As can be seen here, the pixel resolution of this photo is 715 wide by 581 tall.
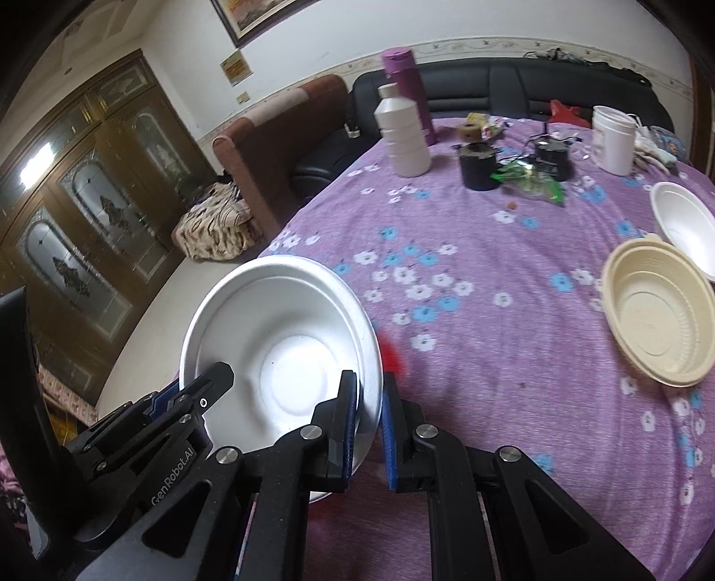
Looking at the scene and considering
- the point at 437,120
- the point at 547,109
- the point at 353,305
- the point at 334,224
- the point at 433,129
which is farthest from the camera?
the point at 547,109

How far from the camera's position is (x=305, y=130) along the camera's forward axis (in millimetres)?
1305

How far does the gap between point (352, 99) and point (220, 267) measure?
1.656 m

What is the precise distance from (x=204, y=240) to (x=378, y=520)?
232.5 cm

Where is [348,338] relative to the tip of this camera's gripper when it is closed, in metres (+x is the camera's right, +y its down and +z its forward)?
(-0.010, -0.020, 0.014)

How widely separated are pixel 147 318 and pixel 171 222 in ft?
3.698

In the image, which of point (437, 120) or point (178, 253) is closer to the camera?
point (437, 120)

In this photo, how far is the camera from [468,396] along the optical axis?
0.652 ft

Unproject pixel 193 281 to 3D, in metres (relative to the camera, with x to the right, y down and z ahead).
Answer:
(-1.582, -0.236, 2.171)

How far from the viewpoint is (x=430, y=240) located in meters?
0.318

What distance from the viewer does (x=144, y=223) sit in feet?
7.125

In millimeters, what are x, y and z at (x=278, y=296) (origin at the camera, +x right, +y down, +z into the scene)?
(-51, -6, 157)

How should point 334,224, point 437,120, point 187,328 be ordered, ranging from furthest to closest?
point 187,328 → point 437,120 → point 334,224

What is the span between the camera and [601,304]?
0.193 m

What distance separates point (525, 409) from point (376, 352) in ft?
0.487

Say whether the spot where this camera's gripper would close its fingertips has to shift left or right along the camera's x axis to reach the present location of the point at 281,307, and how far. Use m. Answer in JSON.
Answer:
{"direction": "left", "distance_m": 0.052}

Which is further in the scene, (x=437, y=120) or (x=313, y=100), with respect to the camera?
(x=313, y=100)

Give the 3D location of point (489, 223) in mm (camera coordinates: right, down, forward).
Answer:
(151, -103, 300)

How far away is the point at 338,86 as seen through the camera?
1.385 m

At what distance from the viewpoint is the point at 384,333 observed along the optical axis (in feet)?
0.836

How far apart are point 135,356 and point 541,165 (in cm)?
297.1

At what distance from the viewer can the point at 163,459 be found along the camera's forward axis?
0.068 metres

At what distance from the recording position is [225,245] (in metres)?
1.798

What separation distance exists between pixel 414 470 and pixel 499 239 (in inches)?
11.20

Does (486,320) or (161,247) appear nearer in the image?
(486,320)

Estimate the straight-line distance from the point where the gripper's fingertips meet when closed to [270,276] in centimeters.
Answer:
7.8

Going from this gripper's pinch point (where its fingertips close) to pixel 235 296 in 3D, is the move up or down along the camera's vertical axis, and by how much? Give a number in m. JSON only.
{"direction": "up", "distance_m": 0.043}
